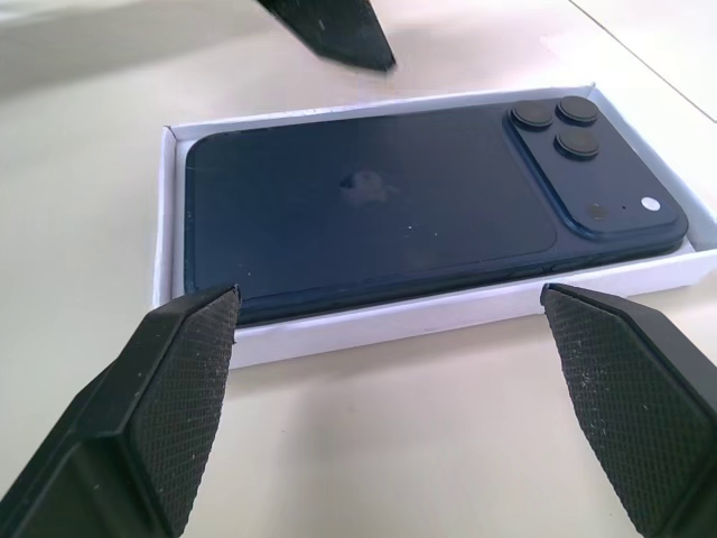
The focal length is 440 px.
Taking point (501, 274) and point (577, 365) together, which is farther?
point (501, 274)

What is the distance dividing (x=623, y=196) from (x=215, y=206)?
14.0cm

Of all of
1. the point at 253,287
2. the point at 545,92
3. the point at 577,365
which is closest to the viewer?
the point at 577,365

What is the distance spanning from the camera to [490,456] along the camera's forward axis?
12.1 centimetres

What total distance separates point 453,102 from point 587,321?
12.6cm

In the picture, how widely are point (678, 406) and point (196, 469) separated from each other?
0.073m

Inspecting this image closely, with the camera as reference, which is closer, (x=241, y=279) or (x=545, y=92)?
(x=241, y=279)

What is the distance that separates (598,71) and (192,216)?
0.756 ft

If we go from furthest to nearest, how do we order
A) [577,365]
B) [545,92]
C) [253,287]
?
[545,92] → [253,287] → [577,365]

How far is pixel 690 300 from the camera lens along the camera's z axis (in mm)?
157

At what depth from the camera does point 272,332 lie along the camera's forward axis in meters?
0.121

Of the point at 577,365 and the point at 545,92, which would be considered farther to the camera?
the point at 545,92

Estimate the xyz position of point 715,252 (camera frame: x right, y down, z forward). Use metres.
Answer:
(0.119, -0.005, 0.144)

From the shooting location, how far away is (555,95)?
0.629 feet

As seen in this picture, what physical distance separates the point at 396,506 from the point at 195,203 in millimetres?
110

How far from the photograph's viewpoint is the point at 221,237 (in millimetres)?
138

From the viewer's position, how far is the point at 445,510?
0.114 m

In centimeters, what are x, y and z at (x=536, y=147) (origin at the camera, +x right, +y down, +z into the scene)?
(6.9, -4.6, 16.6)

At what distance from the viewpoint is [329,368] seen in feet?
0.456

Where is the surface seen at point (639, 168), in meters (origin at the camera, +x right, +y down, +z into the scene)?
(0.106, -0.037, 0.162)

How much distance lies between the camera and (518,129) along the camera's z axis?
0.172 m

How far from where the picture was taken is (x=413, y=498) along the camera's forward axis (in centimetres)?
11.6
